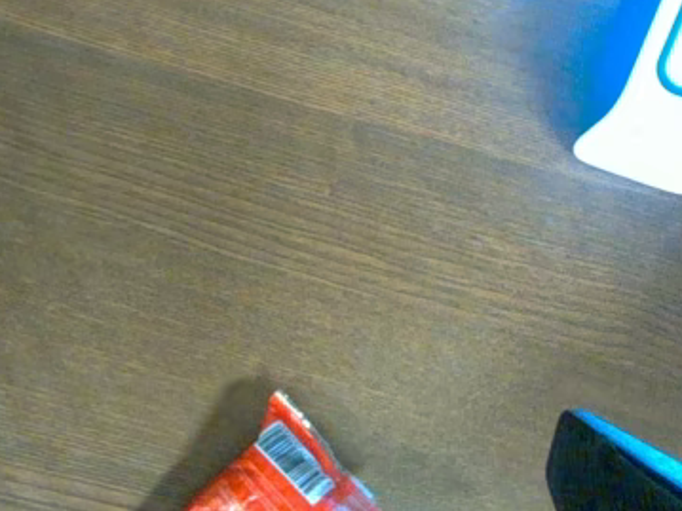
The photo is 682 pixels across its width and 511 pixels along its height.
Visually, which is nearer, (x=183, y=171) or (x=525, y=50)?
(x=183, y=171)

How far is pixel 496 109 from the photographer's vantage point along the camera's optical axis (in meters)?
0.409

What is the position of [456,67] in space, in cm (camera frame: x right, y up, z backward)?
(7.4, 12.2, -40.9)

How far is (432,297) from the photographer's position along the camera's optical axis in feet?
1.248

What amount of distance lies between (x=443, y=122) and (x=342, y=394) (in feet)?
0.591

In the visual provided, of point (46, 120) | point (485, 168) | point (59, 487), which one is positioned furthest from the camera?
point (485, 168)

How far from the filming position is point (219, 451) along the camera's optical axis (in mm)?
342

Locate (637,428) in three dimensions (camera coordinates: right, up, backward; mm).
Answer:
(171, -101, -391)

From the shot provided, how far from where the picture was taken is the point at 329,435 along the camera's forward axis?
1.168 ft

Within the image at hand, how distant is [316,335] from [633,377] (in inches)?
7.54

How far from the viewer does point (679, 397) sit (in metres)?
0.399

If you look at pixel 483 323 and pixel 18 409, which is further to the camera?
pixel 483 323

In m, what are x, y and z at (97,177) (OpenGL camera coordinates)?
(-0.146, 0.047, -0.353)

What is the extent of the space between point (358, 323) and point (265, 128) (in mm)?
132

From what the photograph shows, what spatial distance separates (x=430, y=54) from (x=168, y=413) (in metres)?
0.276

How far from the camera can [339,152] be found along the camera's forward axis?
38.4cm

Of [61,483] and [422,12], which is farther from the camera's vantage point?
[422,12]

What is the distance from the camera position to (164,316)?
0.348m

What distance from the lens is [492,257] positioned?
0.392 m

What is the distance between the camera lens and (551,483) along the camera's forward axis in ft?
0.328

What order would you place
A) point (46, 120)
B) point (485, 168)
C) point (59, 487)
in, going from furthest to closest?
point (485, 168)
point (46, 120)
point (59, 487)

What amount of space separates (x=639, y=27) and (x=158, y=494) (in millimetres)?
378

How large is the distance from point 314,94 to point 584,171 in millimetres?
178
